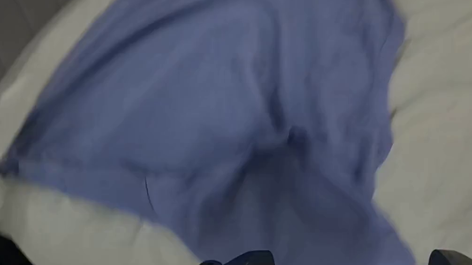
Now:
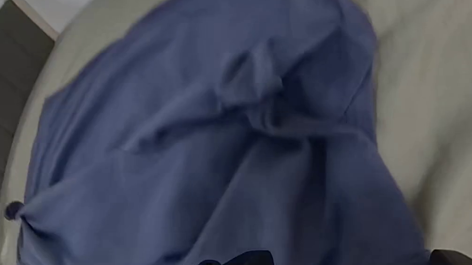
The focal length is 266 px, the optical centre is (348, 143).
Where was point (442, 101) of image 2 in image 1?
[432, 75]
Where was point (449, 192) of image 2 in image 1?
[425, 104]
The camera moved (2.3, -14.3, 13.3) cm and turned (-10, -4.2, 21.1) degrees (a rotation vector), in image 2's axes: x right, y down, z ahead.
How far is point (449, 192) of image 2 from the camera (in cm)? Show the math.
Match in image 1: (425, 104)
Lens distortion: too large to triangulate
Depth: about 12.5 cm
